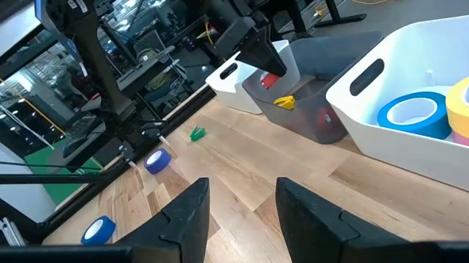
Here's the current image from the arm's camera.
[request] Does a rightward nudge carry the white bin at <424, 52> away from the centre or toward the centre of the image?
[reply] Away from the centre
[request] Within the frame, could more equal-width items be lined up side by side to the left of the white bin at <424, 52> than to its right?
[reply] Yes
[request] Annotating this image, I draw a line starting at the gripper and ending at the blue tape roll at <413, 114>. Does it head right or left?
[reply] Right
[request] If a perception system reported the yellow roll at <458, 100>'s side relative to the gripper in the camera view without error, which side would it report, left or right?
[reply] Right
